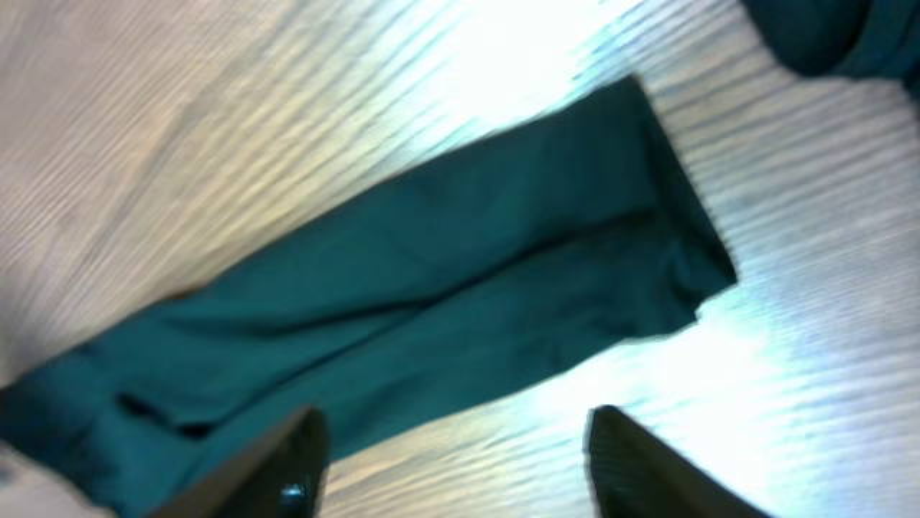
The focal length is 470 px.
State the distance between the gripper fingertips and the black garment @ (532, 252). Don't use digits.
seventeen centimetres
